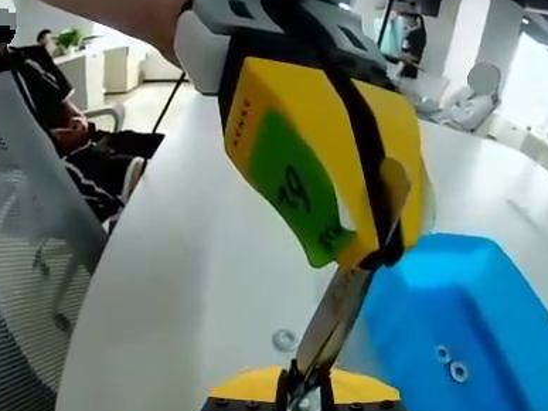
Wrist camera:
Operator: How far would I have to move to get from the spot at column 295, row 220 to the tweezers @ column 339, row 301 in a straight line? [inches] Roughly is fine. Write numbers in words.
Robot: One inch
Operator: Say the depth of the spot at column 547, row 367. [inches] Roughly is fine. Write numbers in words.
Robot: Four inches
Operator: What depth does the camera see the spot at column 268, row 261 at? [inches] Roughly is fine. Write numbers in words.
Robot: Nine inches
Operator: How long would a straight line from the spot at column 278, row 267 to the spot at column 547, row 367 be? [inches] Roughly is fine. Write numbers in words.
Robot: Eight inches
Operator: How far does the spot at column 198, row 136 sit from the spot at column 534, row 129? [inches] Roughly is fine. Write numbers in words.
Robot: One hundred twenty-nine inches
